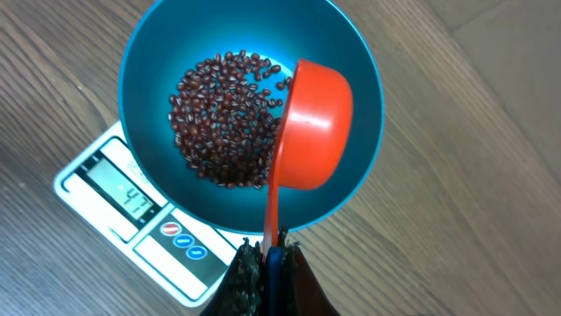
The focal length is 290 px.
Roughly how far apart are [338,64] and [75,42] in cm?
22.1

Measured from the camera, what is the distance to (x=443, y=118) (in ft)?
1.141

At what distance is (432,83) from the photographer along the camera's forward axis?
34.7 centimetres

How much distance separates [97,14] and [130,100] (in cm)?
14.5

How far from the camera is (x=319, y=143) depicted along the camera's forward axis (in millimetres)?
132

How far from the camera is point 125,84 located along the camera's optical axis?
0.510 ft

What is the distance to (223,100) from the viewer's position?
22.3 cm

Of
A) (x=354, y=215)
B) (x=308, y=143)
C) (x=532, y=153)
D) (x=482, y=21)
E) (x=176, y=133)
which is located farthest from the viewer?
(x=532, y=153)

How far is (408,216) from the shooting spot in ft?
1.047

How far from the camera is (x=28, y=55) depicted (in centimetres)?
22.8

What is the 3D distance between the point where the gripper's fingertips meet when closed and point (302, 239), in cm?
19.3

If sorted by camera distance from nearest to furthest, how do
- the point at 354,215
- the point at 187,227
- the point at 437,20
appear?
1. the point at 187,227
2. the point at 354,215
3. the point at 437,20

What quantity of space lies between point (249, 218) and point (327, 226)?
0.414 feet

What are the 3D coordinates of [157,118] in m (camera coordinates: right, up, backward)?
(-0.085, 0.027, -0.200)

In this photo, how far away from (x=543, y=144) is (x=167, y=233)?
483mm

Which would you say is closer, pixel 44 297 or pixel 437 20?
pixel 44 297

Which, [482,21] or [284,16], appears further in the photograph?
[482,21]

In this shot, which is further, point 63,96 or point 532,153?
point 532,153

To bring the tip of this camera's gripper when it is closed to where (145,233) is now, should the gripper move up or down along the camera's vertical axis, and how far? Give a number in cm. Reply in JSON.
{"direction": "down", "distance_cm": 2.6}

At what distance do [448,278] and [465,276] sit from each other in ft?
0.082

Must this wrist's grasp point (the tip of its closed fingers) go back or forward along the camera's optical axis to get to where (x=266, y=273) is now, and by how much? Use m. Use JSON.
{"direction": "back", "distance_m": 0.020}

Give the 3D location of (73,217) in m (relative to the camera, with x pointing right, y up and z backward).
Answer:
(-0.164, -0.048, -0.226)

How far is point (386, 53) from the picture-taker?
0.331 metres

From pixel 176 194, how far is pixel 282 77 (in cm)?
13.2

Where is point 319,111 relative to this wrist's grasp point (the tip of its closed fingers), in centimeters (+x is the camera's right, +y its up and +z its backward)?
(1.9, 5.6, -3.7)

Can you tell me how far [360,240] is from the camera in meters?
0.299

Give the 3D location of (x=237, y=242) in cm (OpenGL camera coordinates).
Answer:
(-3.4, -7.2, -24.0)
